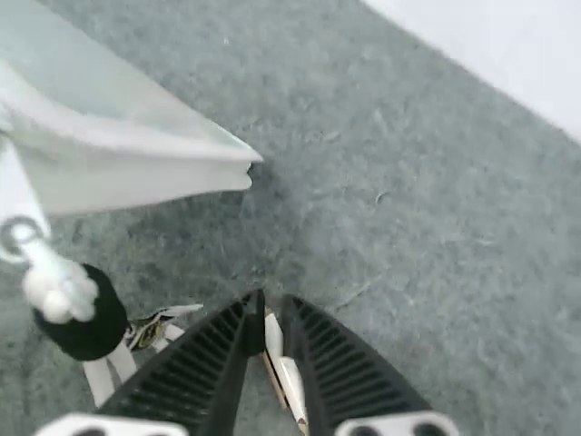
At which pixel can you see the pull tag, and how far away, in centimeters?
(277, 363), 21.6 centimeters

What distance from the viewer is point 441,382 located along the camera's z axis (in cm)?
24.2

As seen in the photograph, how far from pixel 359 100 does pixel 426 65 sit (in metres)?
0.09

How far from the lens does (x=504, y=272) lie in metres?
0.29

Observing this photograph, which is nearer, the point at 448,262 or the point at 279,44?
the point at 448,262

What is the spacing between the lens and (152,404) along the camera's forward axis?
3.13 inches

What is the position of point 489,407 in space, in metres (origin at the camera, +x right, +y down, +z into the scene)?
(0.111, 0.110, 0.239)

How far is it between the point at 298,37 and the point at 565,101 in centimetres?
24.9

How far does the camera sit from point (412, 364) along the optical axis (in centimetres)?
24.4

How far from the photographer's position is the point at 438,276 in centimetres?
28.0

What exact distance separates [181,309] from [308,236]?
9.5cm

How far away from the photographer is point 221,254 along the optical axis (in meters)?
0.26

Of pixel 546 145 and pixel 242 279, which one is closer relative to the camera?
pixel 242 279

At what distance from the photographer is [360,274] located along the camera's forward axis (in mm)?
270

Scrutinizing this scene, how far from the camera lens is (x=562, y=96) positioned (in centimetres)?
36.3

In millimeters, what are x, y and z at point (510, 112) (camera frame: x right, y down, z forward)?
(197, -100, 385)

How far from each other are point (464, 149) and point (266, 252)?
0.20 m

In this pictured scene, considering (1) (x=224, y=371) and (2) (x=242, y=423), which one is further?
(2) (x=242, y=423)
